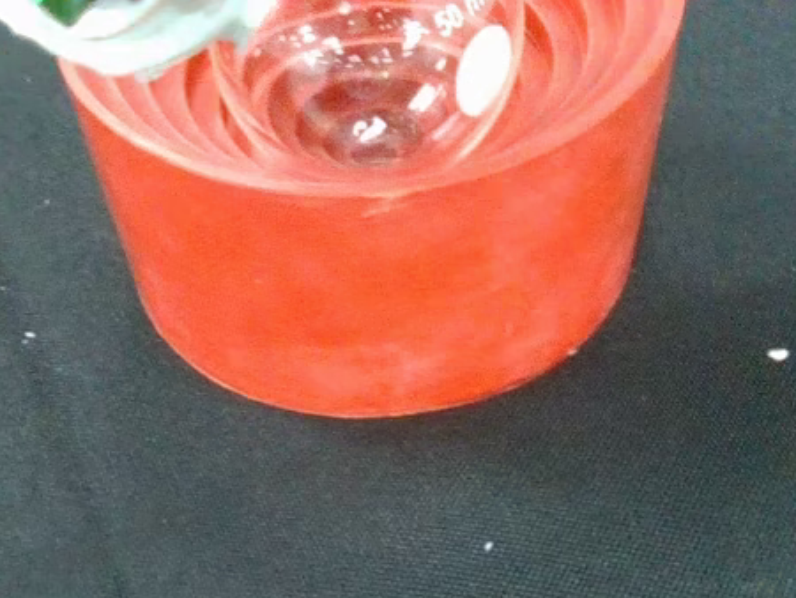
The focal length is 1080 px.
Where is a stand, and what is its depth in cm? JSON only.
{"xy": [379, 246], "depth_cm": 14.4}
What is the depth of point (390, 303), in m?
0.153
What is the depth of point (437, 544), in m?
0.159
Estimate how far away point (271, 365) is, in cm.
16.8
